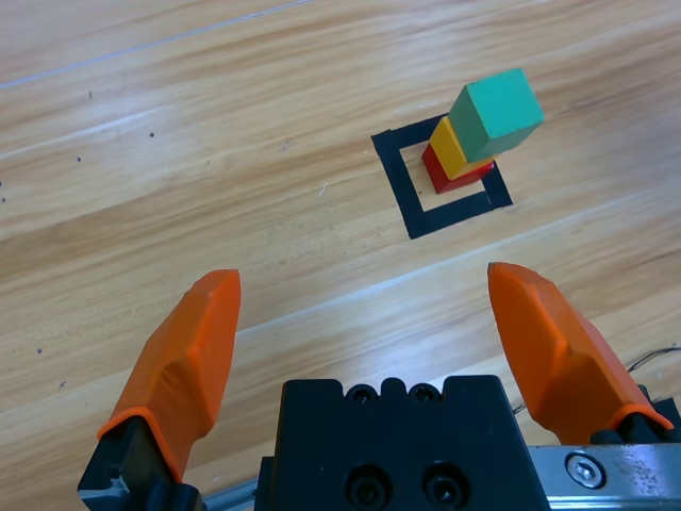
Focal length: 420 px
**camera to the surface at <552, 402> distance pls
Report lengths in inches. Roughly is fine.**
Depth: 4 inches.

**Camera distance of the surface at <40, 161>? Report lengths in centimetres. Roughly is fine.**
Somewhere near 37 centimetres.

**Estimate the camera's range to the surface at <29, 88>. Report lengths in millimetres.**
Approximately 381 millimetres.

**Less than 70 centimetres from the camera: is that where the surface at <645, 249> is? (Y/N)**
Y

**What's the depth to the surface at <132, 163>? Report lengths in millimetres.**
The depth is 373 millimetres.

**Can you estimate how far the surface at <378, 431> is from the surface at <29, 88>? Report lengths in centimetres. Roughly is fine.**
47 centimetres

